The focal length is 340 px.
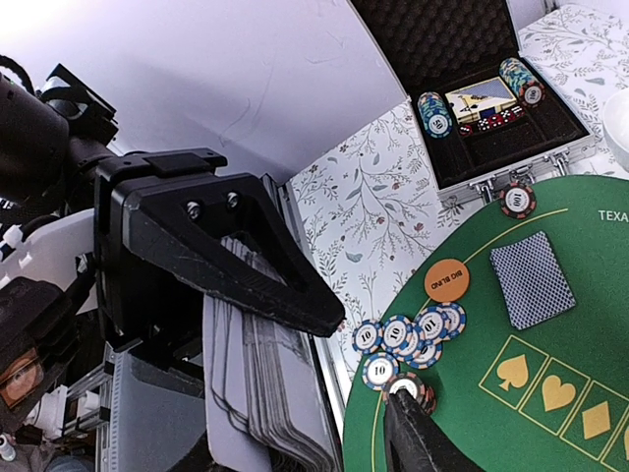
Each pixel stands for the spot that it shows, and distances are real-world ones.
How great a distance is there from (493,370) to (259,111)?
0.535 m

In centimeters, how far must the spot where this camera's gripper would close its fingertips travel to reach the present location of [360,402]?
24.8

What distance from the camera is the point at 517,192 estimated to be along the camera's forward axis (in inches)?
12.15

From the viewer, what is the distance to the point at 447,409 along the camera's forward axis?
25.7 cm

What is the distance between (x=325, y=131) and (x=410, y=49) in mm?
245

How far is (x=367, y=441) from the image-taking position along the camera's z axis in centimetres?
28.0

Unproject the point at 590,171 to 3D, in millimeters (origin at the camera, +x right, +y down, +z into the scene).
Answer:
(307, -71, 285)

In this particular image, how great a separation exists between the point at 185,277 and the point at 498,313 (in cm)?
28.3

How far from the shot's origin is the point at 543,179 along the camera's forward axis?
0.313 meters

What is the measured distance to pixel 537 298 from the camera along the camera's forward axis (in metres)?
0.259

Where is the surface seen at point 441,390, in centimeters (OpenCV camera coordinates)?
(11.5, 14.3, 27.1)

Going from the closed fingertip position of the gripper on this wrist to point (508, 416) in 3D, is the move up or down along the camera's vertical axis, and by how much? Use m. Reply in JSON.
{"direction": "down", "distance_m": 0.101}

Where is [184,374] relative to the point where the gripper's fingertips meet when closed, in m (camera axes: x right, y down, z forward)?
(-0.056, 0.005, 0.030)

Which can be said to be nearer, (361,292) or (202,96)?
(361,292)

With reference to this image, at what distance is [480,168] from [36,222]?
0.379m

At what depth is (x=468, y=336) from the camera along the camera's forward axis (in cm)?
28.4

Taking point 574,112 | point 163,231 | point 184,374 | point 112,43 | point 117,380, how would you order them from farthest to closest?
point 117,380 → point 112,43 → point 574,112 → point 184,374 → point 163,231

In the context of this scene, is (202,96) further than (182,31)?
Yes

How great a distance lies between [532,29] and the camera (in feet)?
1.477

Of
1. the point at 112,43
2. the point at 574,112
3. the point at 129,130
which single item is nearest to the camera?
the point at 574,112

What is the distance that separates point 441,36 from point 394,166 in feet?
0.679

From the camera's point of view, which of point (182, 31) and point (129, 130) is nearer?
point (182, 31)

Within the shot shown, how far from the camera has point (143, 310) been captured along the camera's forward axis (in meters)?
0.132

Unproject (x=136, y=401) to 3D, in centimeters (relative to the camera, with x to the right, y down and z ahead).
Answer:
(-34.0, 31.5, 51.5)

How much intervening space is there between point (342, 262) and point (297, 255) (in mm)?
308

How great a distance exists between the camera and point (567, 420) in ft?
0.623

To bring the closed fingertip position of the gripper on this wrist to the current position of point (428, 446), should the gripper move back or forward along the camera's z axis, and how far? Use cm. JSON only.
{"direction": "back", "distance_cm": 3.3}
